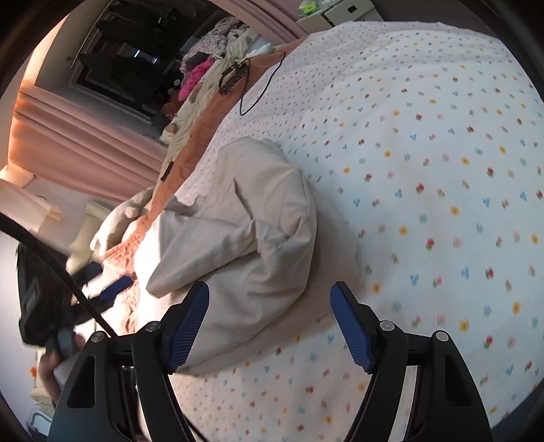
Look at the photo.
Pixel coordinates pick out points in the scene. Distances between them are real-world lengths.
**Distance of pixel [317, 405] relative to pixel [126, 234]?**
Somewhere around 1295 millimeters.

**So how far away from us is pixel [370, 189] in this picture?**
Looks like 210 millimeters.

**Need the closer of pixel [355, 157] and pixel [317, 405] to the camera.**
Pixel [317, 405] sits closer.

**Compute the depth of pixel [429, 292] in camera coordinates.**
136 millimeters from the camera.

**Could you check if pixel [123, 184] is closer to the camera than 2000 millimeters? Reply YES or NO.**
YES

**Estimate depth: pixel [119, 124].**
Close to 1177 millimeters.

**Is pixel [126, 234] in excess of 2000 millimeters from the lens? Reply YES or NO.**
NO

